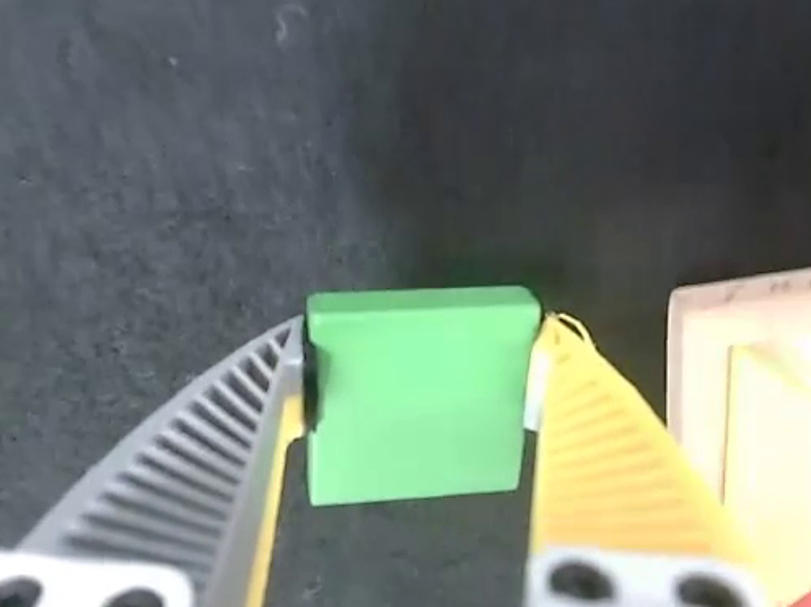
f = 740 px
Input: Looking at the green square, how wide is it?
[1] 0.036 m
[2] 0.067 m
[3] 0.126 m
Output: 1
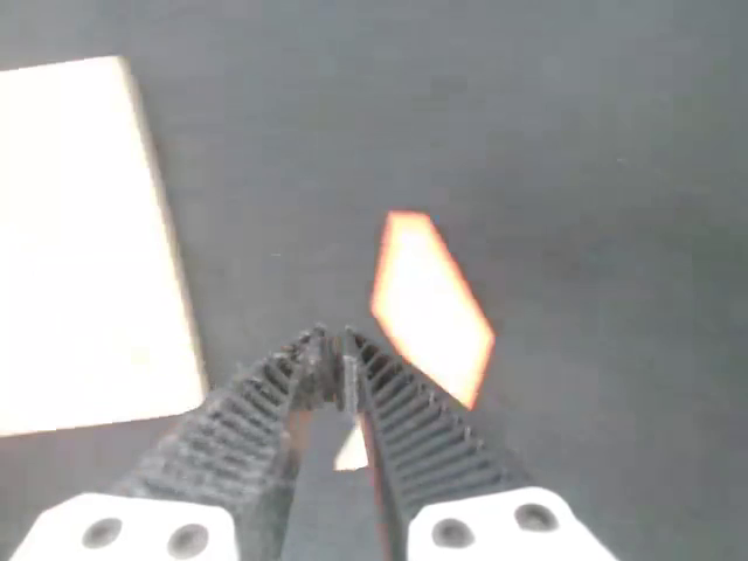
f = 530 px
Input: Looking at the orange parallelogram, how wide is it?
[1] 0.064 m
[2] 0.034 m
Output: 2
